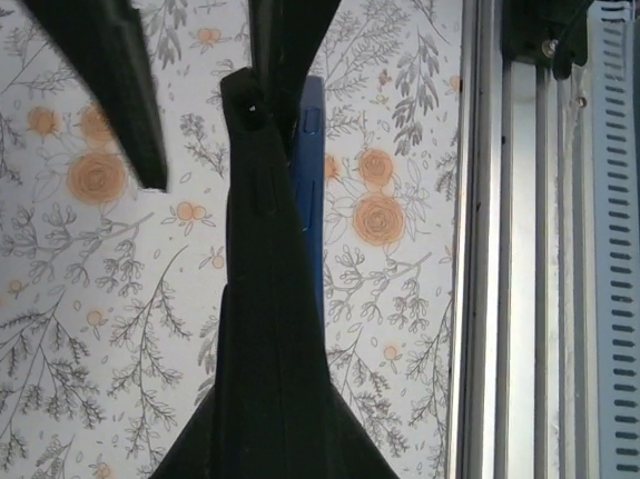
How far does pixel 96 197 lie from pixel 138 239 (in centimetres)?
4.2

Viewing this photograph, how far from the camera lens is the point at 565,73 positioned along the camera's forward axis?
416 mm

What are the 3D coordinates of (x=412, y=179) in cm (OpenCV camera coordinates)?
(6.9, -4.6, 37.7)

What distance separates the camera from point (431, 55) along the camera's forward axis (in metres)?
0.402

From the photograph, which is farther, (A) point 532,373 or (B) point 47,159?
(A) point 532,373

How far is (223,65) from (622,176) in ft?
1.092

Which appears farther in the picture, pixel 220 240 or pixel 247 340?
pixel 220 240

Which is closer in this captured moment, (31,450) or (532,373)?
(31,450)

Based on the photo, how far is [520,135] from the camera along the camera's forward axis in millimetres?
406

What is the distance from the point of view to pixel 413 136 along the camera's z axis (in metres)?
0.384

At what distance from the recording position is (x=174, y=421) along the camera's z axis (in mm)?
303

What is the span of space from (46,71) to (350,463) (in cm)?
35.8

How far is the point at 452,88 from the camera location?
401mm

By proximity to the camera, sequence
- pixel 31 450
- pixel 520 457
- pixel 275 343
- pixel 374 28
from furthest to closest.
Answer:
pixel 374 28 > pixel 520 457 > pixel 31 450 > pixel 275 343

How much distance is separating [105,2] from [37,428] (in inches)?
11.25

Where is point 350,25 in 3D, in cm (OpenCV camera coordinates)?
(2.3, -17.2, 38.8)

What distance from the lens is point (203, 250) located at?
327 millimetres

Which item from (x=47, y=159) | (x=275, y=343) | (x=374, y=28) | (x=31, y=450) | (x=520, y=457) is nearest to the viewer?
(x=275, y=343)

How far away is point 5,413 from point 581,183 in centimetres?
45.0

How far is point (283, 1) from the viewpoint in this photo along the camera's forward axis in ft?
0.330

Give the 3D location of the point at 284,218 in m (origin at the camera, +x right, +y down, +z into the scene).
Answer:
(-0.007, -0.004, 0.086)

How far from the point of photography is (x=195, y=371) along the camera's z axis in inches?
12.27

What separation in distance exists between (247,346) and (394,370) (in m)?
0.295
